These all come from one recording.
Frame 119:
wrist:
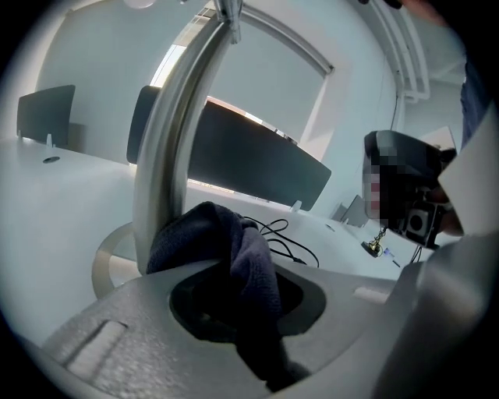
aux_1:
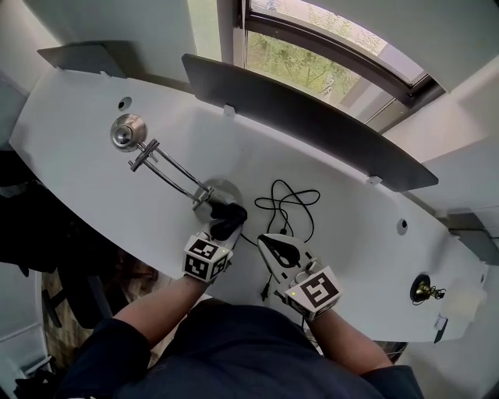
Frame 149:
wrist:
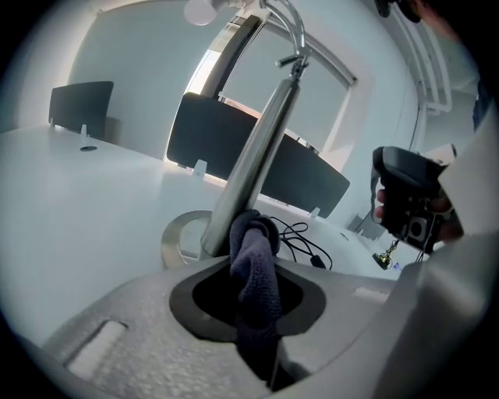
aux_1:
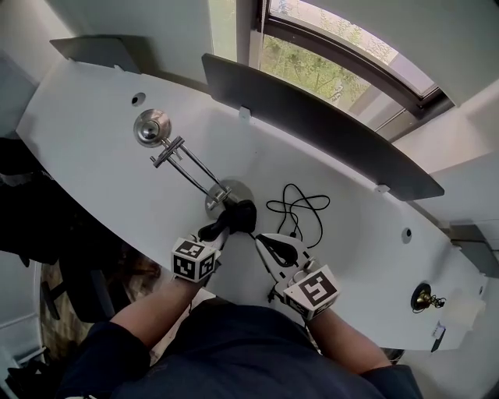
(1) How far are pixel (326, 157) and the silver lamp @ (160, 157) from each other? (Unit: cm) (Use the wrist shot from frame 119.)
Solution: 72.0 centimeters
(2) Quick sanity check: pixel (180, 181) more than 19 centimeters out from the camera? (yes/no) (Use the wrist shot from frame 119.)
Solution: no
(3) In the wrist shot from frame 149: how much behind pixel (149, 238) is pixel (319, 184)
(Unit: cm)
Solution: 33.2 centimeters
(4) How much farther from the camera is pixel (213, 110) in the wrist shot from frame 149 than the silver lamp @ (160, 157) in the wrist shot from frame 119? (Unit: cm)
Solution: 23.9 centimeters
